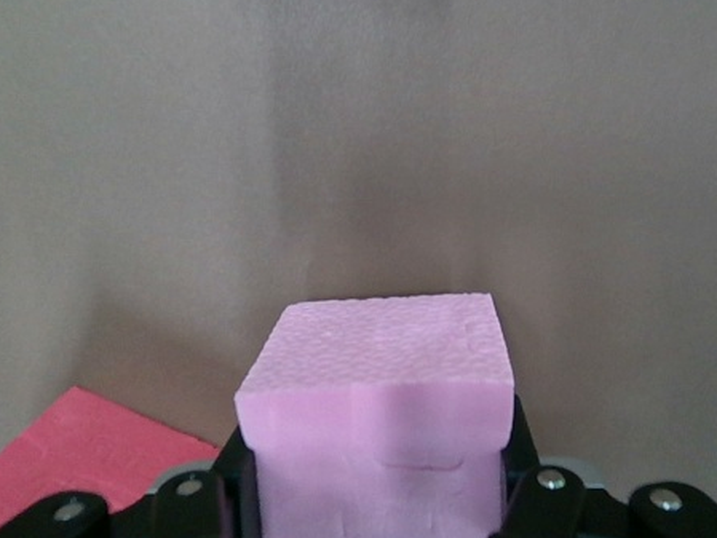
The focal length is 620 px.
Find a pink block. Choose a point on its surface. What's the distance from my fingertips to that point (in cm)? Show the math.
Where the fingertips would meet: at (386, 423), depth ≈ 16.4 cm
Pink block: at (376, 403), depth ≈ 11.8 cm
Forward = object depth - fingertip depth = 11.8 - 16.4 = -4.6 cm
Right of the fingertips ≈ 0.1 cm
Down from the fingertips ≈ -2.1 cm
Distance = sqrt(forward^2 + right^2 + down^2) = sqrt((-4.6)^2 + 0.1^2 + (-2.1)^2) = 5.1 cm
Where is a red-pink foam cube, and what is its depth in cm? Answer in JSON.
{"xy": [91, 444], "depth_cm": 18.4}
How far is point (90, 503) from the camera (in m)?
0.107
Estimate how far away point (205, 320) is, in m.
0.195
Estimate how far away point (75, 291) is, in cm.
19.5
